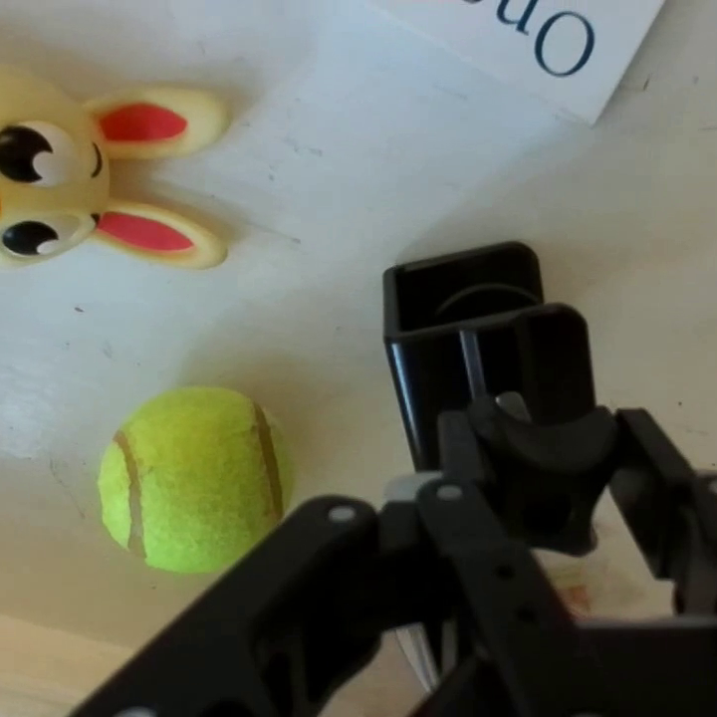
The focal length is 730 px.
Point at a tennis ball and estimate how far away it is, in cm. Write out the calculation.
Position in the image: (197, 471)
Endpoints: (126, 548), (263, 411)
Span in the image = √((263 − 126)² + (548 − 411)²) = 194 px
Physical span ≈ 5.9 cm
Depth = focal length × physical span / span in the image = 730 × 5.9 / 194 = 22.2 cm
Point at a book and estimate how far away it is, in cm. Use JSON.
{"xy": [556, 46], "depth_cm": 21.9}
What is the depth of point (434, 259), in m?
0.239
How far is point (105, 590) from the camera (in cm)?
29.6
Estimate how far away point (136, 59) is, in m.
0.226
